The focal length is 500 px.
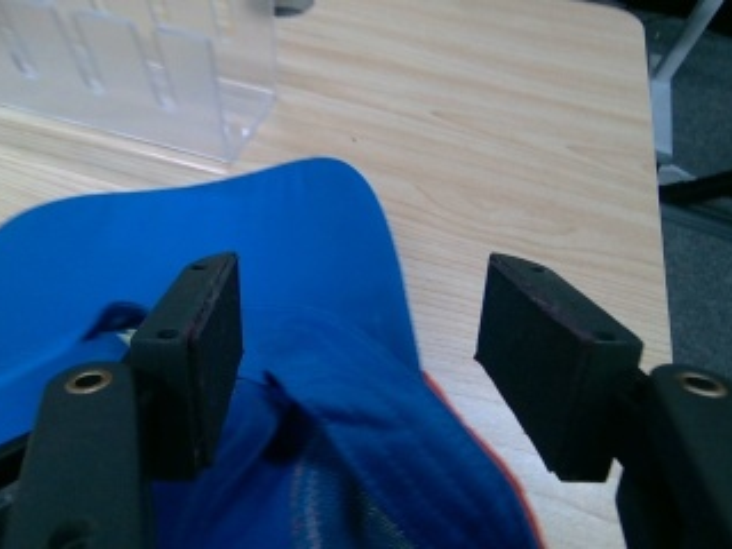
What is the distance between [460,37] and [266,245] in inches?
8.40

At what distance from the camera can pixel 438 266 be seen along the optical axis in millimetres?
225

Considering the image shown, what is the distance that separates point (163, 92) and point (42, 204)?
75 mm

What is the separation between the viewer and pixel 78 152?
0.781 feet

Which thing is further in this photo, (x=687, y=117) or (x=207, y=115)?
(x=687, y=117)

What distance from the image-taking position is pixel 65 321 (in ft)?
0.584

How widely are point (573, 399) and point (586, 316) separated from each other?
1.3 cm

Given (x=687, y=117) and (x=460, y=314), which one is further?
(x=687, y=117)

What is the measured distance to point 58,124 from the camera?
0.247 metres

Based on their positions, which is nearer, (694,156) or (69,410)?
(69,410)

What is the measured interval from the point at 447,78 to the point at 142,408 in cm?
28.8

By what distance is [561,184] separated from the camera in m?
0.262

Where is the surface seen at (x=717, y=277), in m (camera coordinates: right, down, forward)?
(0.639, 0.006, 0.964)

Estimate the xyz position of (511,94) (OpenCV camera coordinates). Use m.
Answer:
(0.085, -0.106, 0.301)

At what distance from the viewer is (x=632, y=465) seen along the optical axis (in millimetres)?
73

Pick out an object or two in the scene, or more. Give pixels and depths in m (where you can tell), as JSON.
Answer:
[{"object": "blue cap", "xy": [181, 229], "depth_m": 0.214}, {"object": "clear plastic rack", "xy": [67, 69]}]

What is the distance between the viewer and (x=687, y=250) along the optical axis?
0.996m

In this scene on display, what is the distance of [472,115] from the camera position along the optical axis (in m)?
0.286
